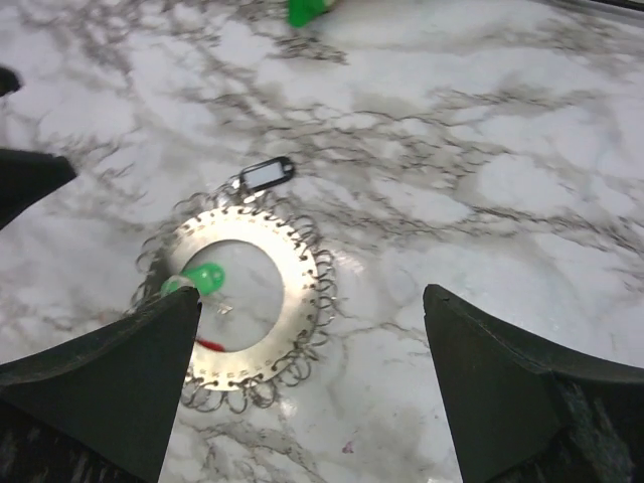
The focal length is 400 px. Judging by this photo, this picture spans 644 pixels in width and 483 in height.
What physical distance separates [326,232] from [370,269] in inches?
1.74

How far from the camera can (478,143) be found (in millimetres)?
302

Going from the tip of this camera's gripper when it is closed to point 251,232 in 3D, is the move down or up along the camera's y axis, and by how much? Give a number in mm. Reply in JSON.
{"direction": "up", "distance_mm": 28}

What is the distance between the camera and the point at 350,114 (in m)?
0.32

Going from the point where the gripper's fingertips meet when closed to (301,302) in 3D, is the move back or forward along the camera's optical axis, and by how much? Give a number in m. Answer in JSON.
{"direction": "forward", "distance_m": 0.150}

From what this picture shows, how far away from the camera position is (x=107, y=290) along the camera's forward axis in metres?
0.33

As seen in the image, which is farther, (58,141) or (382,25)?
(58,141)

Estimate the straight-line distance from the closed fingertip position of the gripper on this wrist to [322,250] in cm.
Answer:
15.6

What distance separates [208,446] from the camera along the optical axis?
0.29 meters

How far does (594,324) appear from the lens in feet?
0.86

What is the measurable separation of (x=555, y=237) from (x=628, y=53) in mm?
157

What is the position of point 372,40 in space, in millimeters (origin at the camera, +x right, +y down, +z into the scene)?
(41, -173, 335)

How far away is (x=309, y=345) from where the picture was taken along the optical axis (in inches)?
11.45

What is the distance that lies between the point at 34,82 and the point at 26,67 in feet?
0.07

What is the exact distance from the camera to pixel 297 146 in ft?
1.07

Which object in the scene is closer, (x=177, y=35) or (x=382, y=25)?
(x=382, y=25)

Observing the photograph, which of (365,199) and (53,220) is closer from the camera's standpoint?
(365,199)

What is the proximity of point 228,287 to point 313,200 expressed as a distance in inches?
3.75

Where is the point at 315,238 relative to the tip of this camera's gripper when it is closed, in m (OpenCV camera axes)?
(-0.001, -0.023, 0.158)

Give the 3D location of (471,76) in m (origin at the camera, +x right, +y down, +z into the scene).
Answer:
(0.118, -0.134, 0.314)

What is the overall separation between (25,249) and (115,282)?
0.10 m

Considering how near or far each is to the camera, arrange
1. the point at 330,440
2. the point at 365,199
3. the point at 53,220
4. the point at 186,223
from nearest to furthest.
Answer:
1. the point at 330,440
2. the point at 365,199
3. the point at 186,223
4. the point at 53,220

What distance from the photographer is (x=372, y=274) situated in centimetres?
29.5

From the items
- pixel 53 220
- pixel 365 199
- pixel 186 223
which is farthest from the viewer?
pixel 53 220

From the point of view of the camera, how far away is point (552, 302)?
0.888 ft

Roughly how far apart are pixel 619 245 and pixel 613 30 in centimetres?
17.0

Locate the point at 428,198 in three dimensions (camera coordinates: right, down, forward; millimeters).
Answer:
(78, -34, 300)
